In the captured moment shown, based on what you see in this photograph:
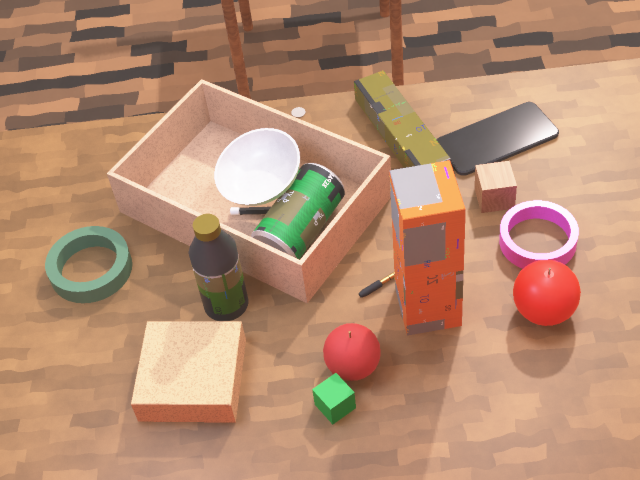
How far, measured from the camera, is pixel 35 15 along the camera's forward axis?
10.166 feet

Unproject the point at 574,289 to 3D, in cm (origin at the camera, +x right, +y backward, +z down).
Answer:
(28.8, -121.9, 5.6)

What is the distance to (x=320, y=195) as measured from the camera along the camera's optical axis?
4.348ft

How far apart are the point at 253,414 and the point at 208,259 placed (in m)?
0.182

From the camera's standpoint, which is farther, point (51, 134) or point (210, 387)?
point (51, 134)

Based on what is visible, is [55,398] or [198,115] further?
[198,115]

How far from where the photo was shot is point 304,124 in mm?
1398

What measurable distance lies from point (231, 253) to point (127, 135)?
1.236 ft

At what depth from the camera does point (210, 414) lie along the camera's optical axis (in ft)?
3.938

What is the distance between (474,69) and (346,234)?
157.9cm

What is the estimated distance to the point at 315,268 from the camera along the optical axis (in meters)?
1.289

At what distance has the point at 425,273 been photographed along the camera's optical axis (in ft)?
3.870

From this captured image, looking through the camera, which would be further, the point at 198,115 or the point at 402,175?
the point at 198,115

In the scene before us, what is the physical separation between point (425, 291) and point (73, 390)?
0.425 metres

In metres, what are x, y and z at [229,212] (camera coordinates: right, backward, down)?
(-0.118, -1.409, -0.036)

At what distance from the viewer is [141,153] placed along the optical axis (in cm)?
140.9

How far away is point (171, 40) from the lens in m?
2.977

